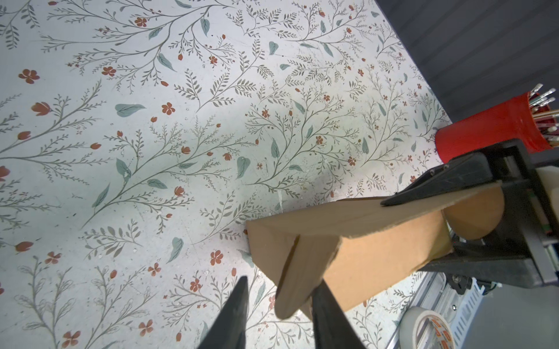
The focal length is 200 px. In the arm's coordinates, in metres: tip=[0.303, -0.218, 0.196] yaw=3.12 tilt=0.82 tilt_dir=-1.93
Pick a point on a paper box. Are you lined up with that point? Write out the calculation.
Paper box: pixel (317, 240)
Spot straight below the gripper: (231, 257)
Error right in the picture ~ 0.021 m
Error up in the picture ~ 0.020 m
Picture right, in the arm's axes = (cos(yaw), sin(yaw)) = (cos(3.12), sin(3.12)) = (-1.000, 0.022)
Picture up, in the arm's axes = (-sin(yaw), cos(yaw)) = (-0.022, -1.000)
Move = error right * picture right + error up * picture up = 0.021 * (-1.000, 0.022) + 0.020 * (-0.022, -1.000) = (-0.021, -0.020) m
Goal = tip + move = (0.303, -0.218) + (-0.021, -0.020) = (0.282, -0.238) m
Distance to move = sqrt((-0.021)**2 + (-0.020)**2) = 0.029 m
Lined up (within 0.02 m)? 0.029 >= 0.02, so no
